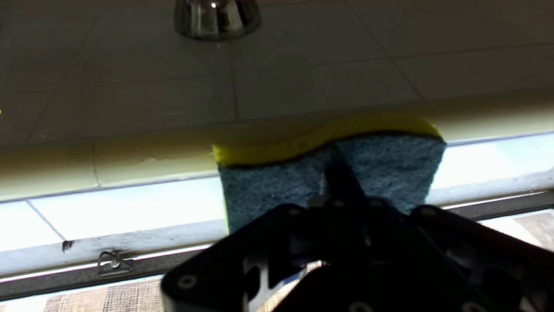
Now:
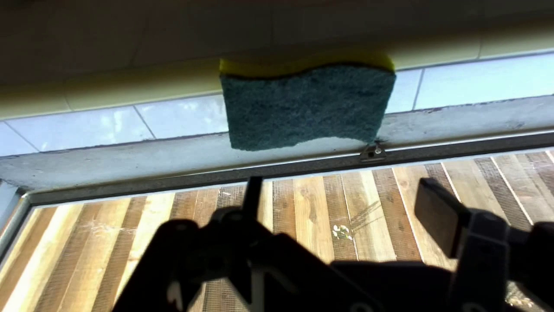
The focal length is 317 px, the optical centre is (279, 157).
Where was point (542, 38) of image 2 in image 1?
[170, 164]
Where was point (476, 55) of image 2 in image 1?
[94, 184]
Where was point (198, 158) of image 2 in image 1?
out of view
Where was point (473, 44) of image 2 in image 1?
[82, 172]
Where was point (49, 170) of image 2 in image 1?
out of view
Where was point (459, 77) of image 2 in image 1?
[94, 207]
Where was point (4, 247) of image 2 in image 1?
out of view
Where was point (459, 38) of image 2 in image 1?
[60, 164]
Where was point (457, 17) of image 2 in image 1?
[75, 132]
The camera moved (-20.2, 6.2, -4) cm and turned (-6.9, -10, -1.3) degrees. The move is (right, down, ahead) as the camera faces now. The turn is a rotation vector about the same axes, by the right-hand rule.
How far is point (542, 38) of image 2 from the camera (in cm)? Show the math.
In image 1: (170, 164)
Lens distortion: small
Corrected for the turn = (170, 164) rotated by (6.9, 10, 1.3) degrees = (229, 124)
Shift in x = 229 − 542 = -313 px
Pixels from centre = 229 − 279 = -50 px
Depth = (focal length × move right − pixels from centre × move ahead) ÷ shift = (317 × (-20.2) − (-50) × (-4)) ÷ (-313) = (-6403.4 − 200) ÷ (-313) = -6603.4 ÷ (-313) = 21.1 cm
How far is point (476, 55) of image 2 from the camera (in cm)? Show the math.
In image 1: (94, 184)
Lens distortion: small
Corrected for the turn = (94, 184) rotated by (6.9, 10, 1.3) degrees = (162, 142)
Shift in x = 162 − 476 = -314 px
Pixels from centre = 162 − 279 = -117 px
Depth = (focal length × move right − pixels from centre × move ahead) ÷ shift = (317 × (-20.2) − (-117) × (-4)) ÷ (-314) = (-6403.4 − 468) ÷ (-314) = -6871.4 ÷ (-314) = 21.9 cm
